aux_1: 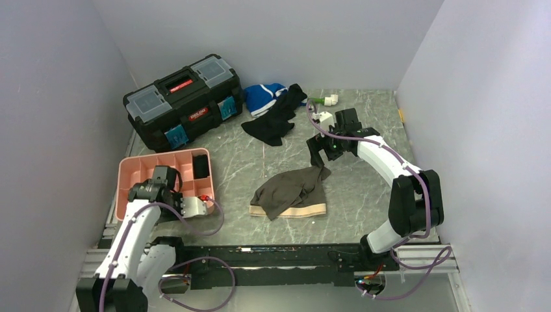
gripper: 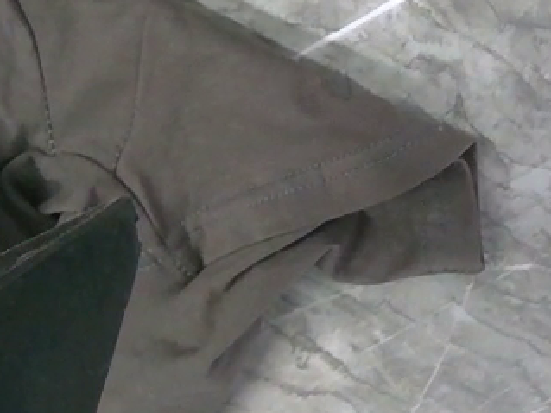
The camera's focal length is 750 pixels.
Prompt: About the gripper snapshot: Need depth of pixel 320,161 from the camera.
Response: 8.5 inches

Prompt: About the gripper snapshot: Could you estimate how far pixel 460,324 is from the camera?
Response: 9.7 inches

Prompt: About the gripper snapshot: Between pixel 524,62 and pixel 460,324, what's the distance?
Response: 3.5 inches

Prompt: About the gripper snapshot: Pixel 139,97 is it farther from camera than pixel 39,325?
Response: yes

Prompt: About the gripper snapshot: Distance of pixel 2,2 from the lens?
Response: 9.6 inches

